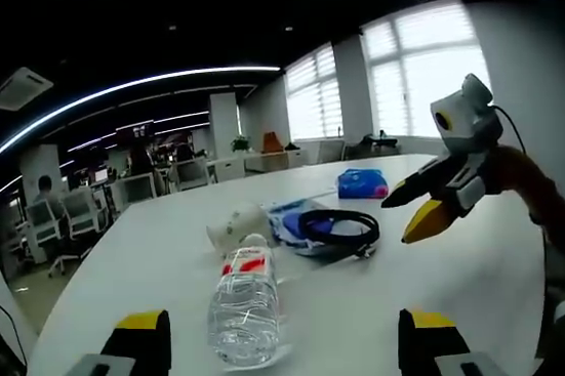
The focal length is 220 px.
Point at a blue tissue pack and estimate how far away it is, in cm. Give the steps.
Position in the image: (363, 182)
Edges: (337, 184), (387, 184)
Size in pixels = 387 - 337 = 50 px
Actual size ≈ 13.6 cm
Distance from the camera = focal length · actual size / size in pixels = 220 · 13.6 / 50 = 59.8 cm
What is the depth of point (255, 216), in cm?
33.0
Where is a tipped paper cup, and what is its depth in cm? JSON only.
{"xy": [230, 230], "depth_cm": 31.2}
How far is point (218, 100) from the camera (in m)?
5.128
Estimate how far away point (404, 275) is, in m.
0.233
